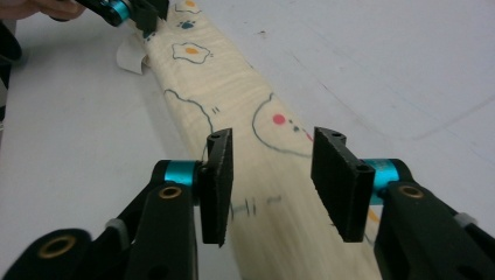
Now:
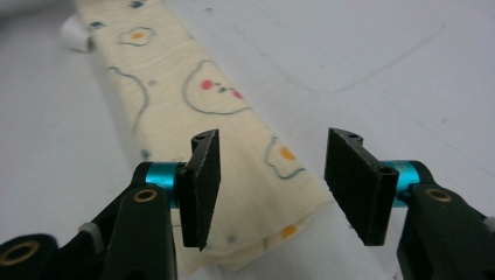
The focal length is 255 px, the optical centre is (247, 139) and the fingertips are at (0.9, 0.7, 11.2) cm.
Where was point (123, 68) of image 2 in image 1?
[182, 91]
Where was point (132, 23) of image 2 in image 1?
[185, 40]
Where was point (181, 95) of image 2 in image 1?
[251, 127]
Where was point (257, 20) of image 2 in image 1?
[316, 47]
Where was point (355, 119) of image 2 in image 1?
[437, 173]
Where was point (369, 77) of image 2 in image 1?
[451, 123]
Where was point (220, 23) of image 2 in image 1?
[276, 49]
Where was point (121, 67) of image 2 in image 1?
[180, 90]
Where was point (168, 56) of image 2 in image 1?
[230, 82]
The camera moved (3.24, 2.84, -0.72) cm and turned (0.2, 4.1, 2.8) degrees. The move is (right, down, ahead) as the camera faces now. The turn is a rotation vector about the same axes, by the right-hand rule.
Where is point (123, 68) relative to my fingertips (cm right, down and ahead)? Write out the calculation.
Match in image 1: (182, 91)
Lens distortion: small
With the camera's turn undone = (182, 91) rotated by (-0.2, -4.1, -2.8) degrees = (160, 95)
Shift in x = 160 - 123 = 37 px
Pixels from centre = 160 - 247 = -87 px
Depth = (focal length · move right - pixels from centre · move ahead) / shift = (255 · 3.24 - (-87) · (-0.72)) / 37 = (826.2 - 62.64) / 37 = 763.56 / 37 = 20.6 cm
Right of the camera = (x - centre x) · depth / focal length = (123 - 247) · 20.6 / 255 = -10.0 cm
Down from the camera = (y - centre y) · depth / focal length = (68 - 139) · 20.6 / 255 = -5.7 cm
From the fingertips = (right, down, depth) - fingertips = (-10.0, -5.7, 20.6) - (0.9, 0.7, 11.2) = (-10.9, -6.4, 9.4) cm
Between the fingers? no
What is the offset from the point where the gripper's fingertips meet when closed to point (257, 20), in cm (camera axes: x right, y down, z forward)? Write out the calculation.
Match in image 1: (316, 47)
Lens distortion: small
With the camera's turn undone = (316, 47) rotated by (-0.2, -4.1, -2.8) degrees = (292, 47)
Shift in x = 292 - 257 = 35 px
Pixels from centre = 292 - 247 = 45 px
Depth = (focal length · move right - pixels from centre · move ahead) / shift = (255 · 3.24 - 45 · (-0.72)) / 35 = (826.2 - (-32.4)) / 35 = 858.6 / 35 = 24.5 cm
Right of the camera ≈ 1.0 cm
Down from the camera ≈ -11.6 cm
From the fingertips = (right, down, depth) - fingertips = (1.0, -11.6, 24.5) - (0.9, 0.7, 11.2) = (0.1, -12.3, 13.3) cm
Between the fingers? no
